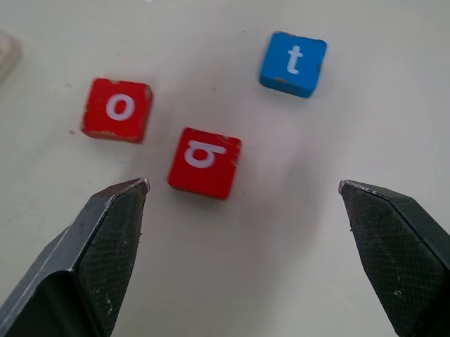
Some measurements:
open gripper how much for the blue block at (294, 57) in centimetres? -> 3.0 cm
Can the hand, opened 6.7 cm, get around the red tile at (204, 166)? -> yes
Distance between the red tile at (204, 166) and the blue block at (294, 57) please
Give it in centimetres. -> 7.9 cm
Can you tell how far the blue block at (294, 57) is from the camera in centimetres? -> 15.2 cm
